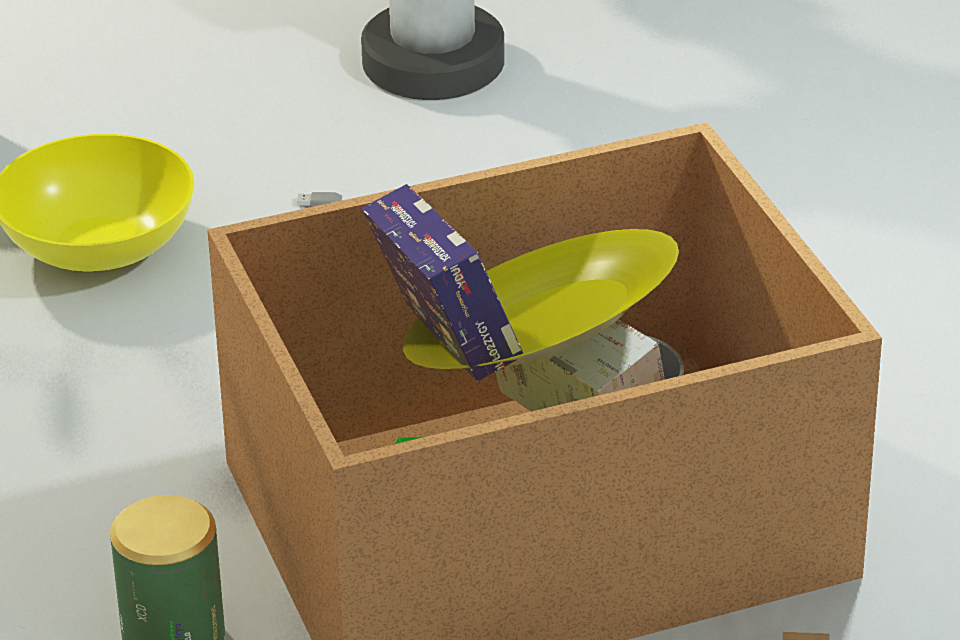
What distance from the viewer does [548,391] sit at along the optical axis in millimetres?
2210

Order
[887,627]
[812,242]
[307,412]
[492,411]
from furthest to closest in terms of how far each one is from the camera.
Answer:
[812,242], [492,411], [887,627], [307,412]

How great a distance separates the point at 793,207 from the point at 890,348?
215 mm

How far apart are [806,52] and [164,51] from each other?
0.60m

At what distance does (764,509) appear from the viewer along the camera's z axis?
213.2 cm

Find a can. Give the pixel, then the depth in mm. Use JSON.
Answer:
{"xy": [167, 570], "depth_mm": 2074}

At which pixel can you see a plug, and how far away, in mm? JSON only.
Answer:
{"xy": [318, 198], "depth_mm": 2609}

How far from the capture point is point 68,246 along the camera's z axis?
8.111ft

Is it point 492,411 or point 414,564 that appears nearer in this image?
point 414,564

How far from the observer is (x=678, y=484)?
82.21 inches

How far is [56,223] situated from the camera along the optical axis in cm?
258.8

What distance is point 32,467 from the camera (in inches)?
91.60

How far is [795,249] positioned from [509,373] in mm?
238

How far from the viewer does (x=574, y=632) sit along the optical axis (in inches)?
84.01

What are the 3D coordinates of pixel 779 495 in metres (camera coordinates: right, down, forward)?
(0.213, 0.125, 2.129)

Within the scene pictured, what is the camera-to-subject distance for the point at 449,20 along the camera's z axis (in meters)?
2.73

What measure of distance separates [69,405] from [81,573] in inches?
8.13

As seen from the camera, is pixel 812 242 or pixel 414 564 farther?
pixel 812 242

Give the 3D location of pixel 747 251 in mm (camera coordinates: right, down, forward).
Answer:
(201, -52, 2256)
